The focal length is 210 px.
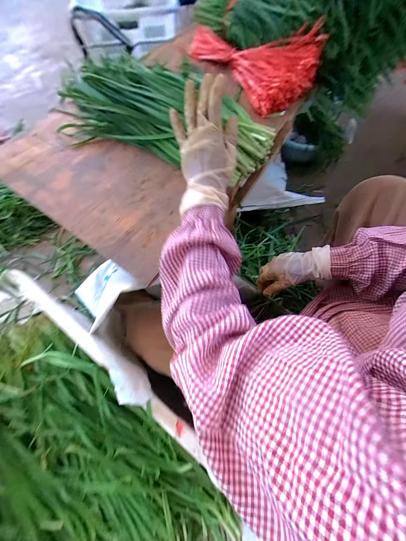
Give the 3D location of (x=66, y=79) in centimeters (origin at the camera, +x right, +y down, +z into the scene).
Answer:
(-30.3, -42.4, 47.0)

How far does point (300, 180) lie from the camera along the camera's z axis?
3.296 feet

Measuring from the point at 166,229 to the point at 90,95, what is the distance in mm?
343

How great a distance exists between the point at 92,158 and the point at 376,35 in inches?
24.61

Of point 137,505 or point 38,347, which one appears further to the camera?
point 38,347

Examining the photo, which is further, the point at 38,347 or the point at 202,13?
the point at 202,13

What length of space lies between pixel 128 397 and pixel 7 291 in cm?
35.5

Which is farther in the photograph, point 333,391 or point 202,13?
point 202,13

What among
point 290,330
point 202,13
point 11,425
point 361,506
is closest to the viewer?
point 361,506

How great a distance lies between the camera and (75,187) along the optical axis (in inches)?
15.74

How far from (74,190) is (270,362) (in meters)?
0.435

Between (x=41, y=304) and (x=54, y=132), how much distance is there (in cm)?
35.8

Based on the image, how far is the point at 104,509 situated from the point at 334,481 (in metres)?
0.458

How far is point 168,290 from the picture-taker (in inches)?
10.79

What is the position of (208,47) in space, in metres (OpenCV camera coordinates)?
(0.013, -0.519, 0.492)

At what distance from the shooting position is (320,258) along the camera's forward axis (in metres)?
0.382

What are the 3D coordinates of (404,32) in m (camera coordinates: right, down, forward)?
(0.436, -0.516, 0.459)

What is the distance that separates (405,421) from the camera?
10.3cm

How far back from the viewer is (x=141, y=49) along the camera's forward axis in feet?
2.860

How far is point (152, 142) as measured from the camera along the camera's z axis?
0.406m

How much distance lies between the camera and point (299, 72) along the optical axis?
0.436 m

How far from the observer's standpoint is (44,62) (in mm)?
1160

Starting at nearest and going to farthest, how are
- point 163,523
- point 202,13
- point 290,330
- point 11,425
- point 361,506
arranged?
1. point 361,506
2. point 290,330
3. point 163,523
4. point 11,425
5. point 202,13
